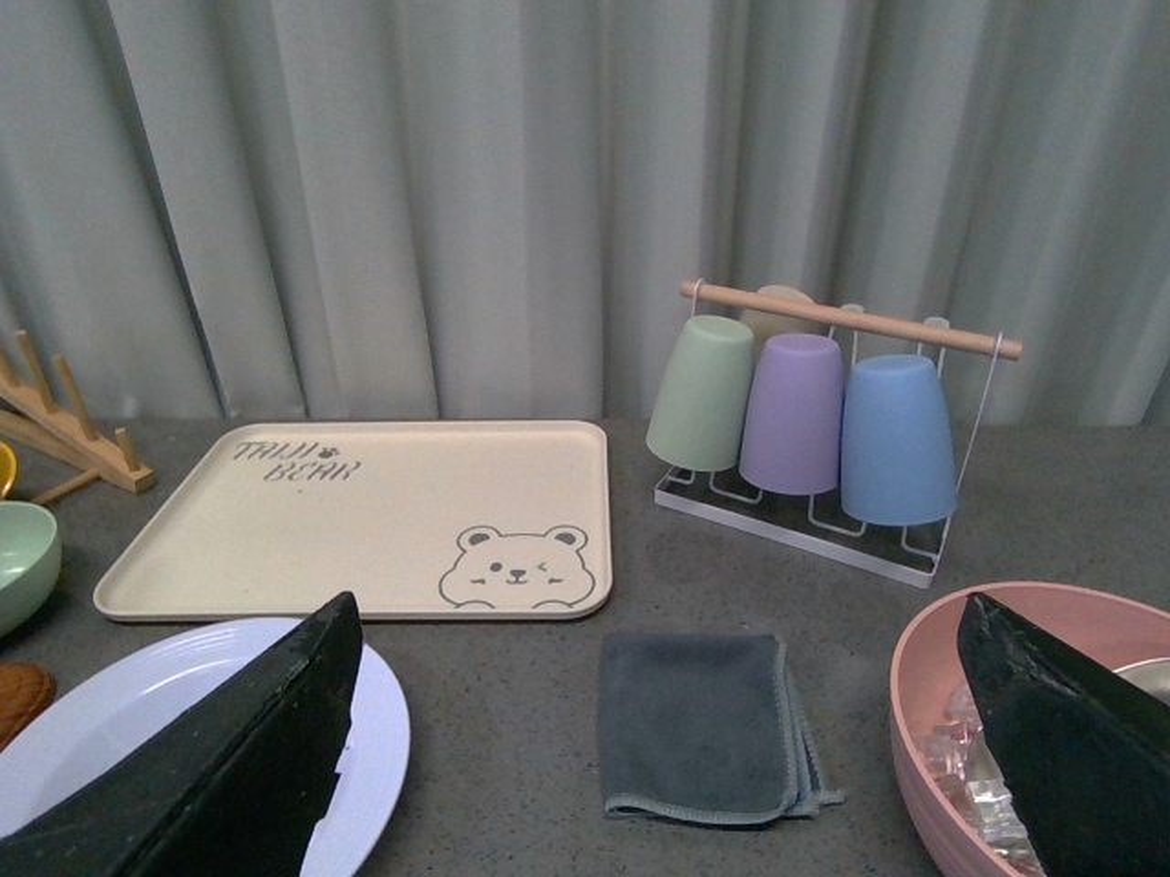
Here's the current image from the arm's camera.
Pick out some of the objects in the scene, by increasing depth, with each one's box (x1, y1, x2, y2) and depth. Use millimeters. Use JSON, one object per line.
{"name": "pink bowl", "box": [890, 583, 1170, 877], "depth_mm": 392}
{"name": "white plate", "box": [0, 618, 410, 877], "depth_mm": 410}
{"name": "dark gray cloth", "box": [598, 632, 843, 826], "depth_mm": 428}
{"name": "blue cup", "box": [841, 354, 958, 526], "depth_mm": 504}
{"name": "purple cup", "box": [739, 333, 845, 495], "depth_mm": 530}
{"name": "green bowl", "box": [0, 501, 62, 636], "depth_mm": 549}
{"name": "light green cup", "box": [645, 314, 755, 471], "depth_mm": 568}
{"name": "cup rack", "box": [654, 280, 1022, 588], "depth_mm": 596}
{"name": "beige bear tray", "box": [93, 420, 611, 621], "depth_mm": 622}
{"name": "cup rack", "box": [0, 331, 155, 506], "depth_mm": 689}

